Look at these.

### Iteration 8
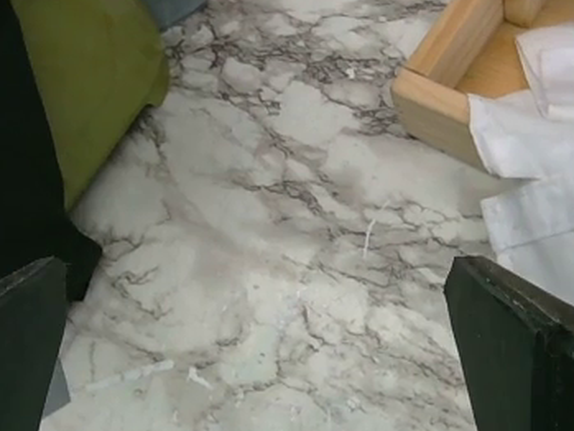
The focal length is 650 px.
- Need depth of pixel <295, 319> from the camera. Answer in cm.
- about 39 cm
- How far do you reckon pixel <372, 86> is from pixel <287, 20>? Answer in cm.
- about 9 cm

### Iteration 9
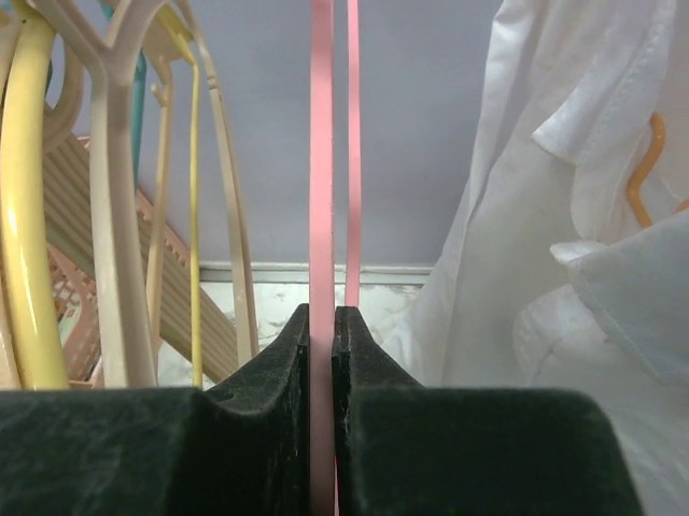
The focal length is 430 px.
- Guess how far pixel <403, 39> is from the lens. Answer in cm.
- about 39 cm
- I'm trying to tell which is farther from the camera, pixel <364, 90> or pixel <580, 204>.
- pixel <364, 90>
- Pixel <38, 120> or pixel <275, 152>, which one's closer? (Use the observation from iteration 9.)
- pixel <38, 120>

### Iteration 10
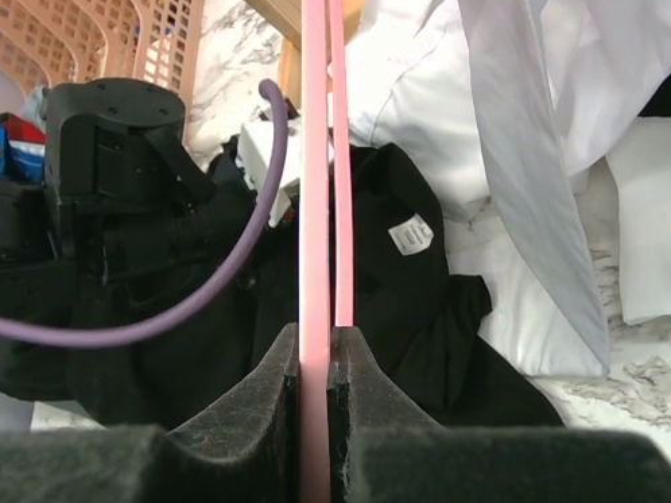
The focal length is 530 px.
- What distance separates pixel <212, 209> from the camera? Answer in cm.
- about 37 cm
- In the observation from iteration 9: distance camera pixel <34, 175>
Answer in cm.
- about 12 cm
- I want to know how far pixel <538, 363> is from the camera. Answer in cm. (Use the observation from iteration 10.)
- about 37 cm

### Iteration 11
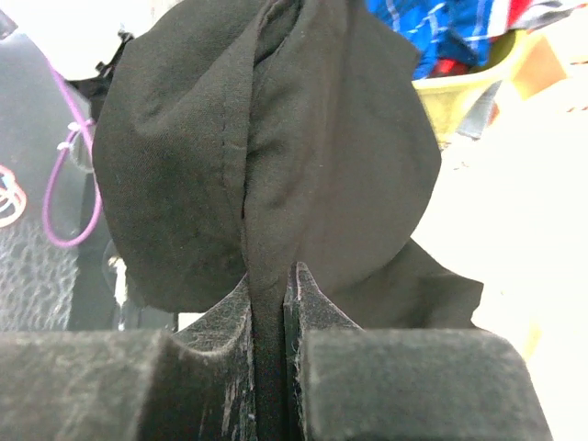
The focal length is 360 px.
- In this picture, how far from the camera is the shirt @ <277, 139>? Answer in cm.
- about 11 cm
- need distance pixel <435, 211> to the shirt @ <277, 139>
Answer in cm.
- about 39 cm
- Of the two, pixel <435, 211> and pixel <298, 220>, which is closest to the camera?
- pixel <298, 220>
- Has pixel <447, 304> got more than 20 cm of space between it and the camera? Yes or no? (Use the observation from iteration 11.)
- yes
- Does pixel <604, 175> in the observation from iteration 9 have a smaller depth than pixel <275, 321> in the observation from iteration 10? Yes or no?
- yes
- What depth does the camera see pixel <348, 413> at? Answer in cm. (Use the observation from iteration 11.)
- about 3 cm
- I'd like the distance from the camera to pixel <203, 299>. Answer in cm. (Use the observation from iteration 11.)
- about 17 cm
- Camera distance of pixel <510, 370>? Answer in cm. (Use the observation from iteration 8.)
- about 11 cm
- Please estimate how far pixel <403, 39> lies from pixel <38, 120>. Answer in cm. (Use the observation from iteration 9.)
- about 34 cm
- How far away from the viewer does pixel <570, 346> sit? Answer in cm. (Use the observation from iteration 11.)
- about 38 cm
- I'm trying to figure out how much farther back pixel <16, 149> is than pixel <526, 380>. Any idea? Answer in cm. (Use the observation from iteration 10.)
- about 21 cm
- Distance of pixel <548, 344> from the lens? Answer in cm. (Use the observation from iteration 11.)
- about 33 cm
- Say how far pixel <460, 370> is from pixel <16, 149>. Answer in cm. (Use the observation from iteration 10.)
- about 52 cm
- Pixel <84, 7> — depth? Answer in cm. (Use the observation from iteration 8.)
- about 38 cm
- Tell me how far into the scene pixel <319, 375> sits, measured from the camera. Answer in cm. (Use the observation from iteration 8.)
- about 37 cm
